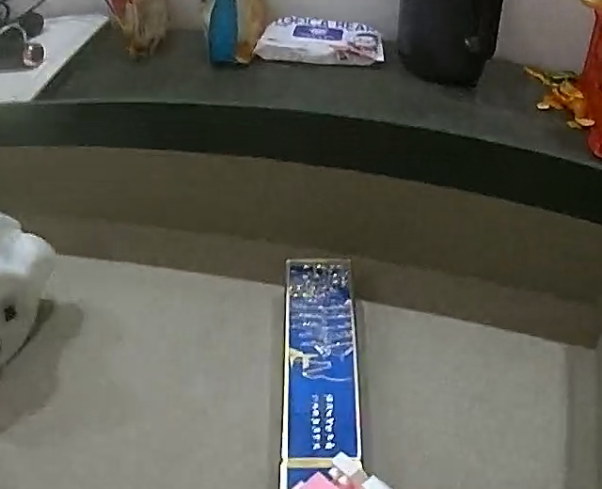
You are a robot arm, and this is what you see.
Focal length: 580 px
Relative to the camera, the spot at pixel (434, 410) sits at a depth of 15 cm.
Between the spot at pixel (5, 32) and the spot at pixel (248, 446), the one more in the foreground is the spot at pixel (248, 446).
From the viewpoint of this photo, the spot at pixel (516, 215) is 16 cm away.
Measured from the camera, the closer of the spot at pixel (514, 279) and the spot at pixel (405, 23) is the spot at pixel (514, 279).
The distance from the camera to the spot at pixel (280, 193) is 18 cm.
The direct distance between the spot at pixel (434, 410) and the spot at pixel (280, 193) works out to 8 cm.
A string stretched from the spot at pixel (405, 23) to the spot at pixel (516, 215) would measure 75 cm.
